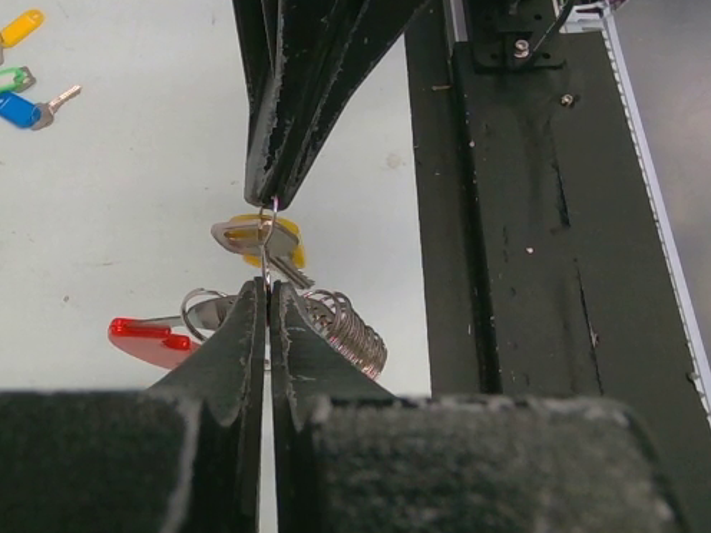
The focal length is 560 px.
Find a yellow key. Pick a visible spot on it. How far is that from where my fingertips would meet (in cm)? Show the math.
Where the fingertips would meet: pixel (267, 293), depth ≈ 14.9 cm
Yellow key: pixel (19, 29), depth ≈ 50.2 cm
Ahead = object depth - fingertip depth = 50.2 - 14.9 = 35.3 cm
Right of the fingertips ≈ -22.9 cm
Down from the fingertips ≈ -19.6 cm
Total distance = √(ahead² + right² + down²) = √(35.3² + (-22.9)² + (-19.6)²) = 46.4 cm
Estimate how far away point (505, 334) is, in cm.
36.0
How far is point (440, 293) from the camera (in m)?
0.382
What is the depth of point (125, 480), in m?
0.032
